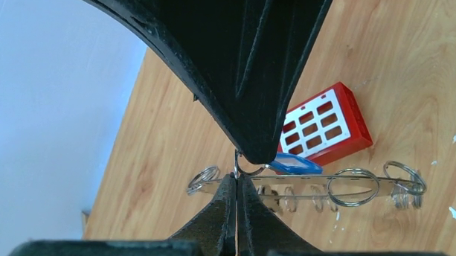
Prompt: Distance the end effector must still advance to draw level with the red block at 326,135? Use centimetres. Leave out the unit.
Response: 12.3

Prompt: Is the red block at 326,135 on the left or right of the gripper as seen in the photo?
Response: right

